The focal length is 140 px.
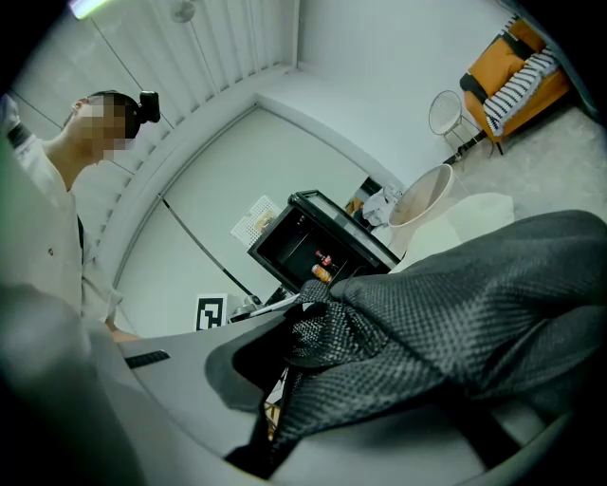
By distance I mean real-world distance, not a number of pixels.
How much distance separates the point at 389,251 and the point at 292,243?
2.329ft

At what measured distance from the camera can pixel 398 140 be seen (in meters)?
1.27

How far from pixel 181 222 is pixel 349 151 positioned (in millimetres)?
1976

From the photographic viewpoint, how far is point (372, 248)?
92.9 centimetres

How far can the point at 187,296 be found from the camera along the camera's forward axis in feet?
3.88

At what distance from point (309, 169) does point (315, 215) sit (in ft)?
3.08

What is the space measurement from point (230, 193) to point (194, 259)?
76.6 cm

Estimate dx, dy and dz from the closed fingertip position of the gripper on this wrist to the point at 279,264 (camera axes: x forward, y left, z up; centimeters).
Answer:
(66.1, 11.9, -7.8)

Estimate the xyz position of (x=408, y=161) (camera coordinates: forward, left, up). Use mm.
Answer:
(1260, -1173, 870)

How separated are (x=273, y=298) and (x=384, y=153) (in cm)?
184.0

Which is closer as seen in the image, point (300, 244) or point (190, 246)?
point (300, 244)

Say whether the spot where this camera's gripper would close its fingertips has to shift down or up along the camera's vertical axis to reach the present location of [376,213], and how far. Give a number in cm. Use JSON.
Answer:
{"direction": "up", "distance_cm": 30.9}

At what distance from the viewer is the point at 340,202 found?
137.5 cm

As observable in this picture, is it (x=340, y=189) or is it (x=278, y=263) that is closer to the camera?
(x=278, y=263)

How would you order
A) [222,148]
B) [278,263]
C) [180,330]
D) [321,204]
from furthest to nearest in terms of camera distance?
[222,148]
[180,330]
[321,204]
[278,263]

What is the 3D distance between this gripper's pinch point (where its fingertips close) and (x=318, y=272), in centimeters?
73.5

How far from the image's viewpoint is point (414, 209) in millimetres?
1156

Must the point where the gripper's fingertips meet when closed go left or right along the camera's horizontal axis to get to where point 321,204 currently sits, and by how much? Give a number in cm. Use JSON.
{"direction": "right", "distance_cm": 12.6}

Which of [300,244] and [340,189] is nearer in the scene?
[300,244]

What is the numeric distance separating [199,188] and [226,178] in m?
0.33

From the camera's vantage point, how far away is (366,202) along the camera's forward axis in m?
1.36

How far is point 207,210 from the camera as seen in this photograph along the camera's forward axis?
1.30 metres

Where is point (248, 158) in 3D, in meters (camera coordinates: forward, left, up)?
(1.397, 0.588, 0.904)

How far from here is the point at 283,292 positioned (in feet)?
4.13

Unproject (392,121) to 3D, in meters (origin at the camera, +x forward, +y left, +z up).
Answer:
(1.230, -1.052, 1.389)

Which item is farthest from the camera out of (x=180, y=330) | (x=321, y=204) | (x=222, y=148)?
(x=222, y=148)

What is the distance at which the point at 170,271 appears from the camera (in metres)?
1.20
